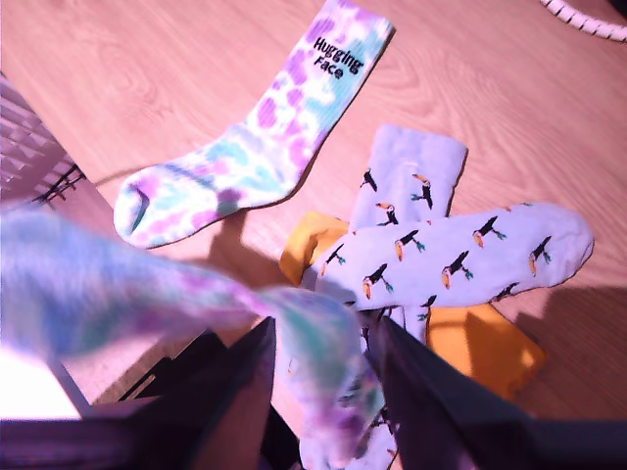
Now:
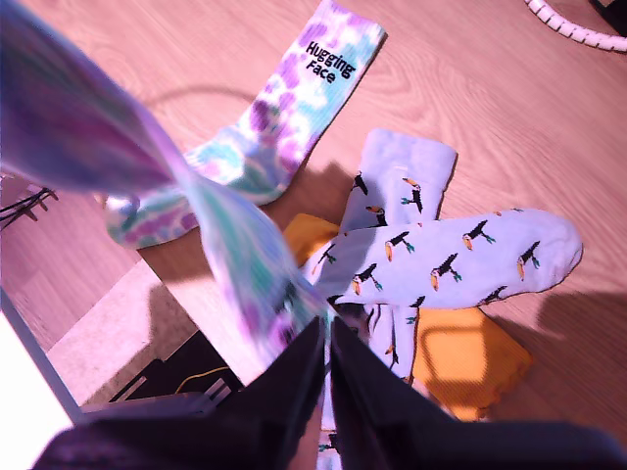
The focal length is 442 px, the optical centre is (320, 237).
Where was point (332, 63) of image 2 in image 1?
[340, 58]
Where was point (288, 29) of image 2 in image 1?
[295, 26]
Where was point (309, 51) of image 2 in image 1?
[316, 47]
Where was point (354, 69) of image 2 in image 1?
[362, 64]
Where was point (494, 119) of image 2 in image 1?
[504, 114]
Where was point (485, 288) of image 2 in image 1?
[497, 285]
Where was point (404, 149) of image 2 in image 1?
[413, 145]
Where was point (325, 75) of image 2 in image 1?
[333, 71]
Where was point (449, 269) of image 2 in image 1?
[460, 267]
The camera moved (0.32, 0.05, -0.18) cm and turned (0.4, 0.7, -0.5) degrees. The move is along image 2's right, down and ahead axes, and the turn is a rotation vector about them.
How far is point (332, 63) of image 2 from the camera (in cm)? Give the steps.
Same point in image 1: (340, 58)
Lens distortion: small
With the camera's turn undone = (340, 58) rotated by (-0.4, -0.7, 0.5) degrees = (336, 62)
Disparity in x = 336 - 332 = 4 px, too small to triangulate
Estimated depth ≈ 40.9 cm
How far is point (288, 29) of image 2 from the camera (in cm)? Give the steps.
Same point in image 1: (295, 26)
Lens distortion: small
With the camera's turn undone = (295, 26) rotated by (-0.4, -0.7, 0.5) degrees = (291, 29)
Disparity in x = 291 - 288 = 3 px, too small to triangulate
Estimated depth ≈ 43.7 cm
